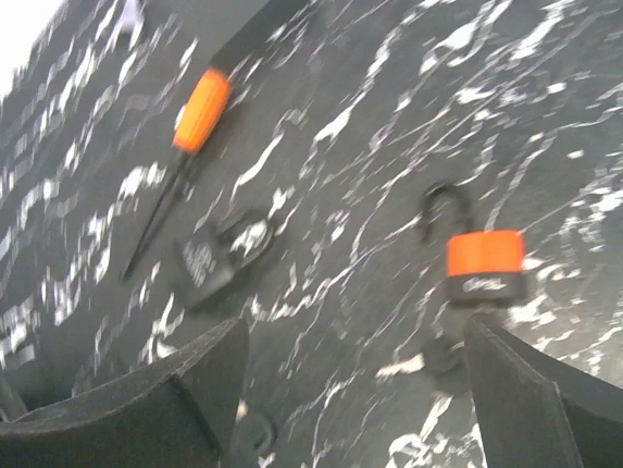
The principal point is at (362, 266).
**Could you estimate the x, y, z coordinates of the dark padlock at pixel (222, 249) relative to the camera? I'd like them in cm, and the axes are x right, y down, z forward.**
(-10.0, -1.2, 33.5)

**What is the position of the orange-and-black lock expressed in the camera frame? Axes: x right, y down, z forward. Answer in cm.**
(7.1, -0.8, 27.2)

